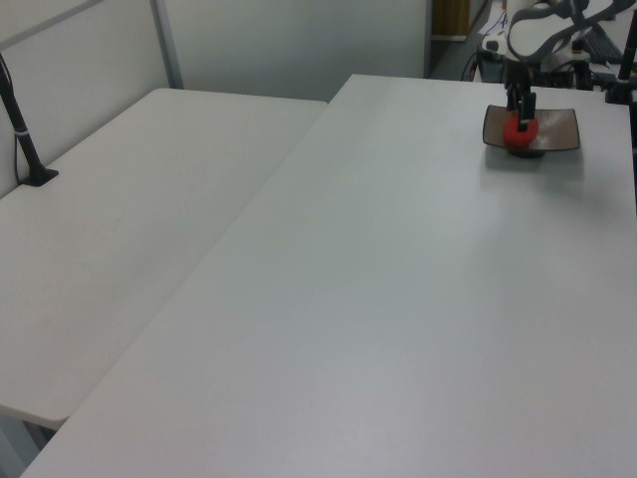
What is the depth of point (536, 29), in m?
1.112
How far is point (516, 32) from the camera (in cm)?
114.5
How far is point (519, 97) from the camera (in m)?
1.355
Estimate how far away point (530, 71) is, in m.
1.306
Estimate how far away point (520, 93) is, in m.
1.344
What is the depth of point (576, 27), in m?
1.062
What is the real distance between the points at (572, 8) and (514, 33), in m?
0.122
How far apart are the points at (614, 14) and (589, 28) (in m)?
0.165
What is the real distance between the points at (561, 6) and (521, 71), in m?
0.246
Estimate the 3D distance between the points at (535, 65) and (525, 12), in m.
0.193
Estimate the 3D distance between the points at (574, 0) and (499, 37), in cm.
27.3
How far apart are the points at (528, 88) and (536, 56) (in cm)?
19.1
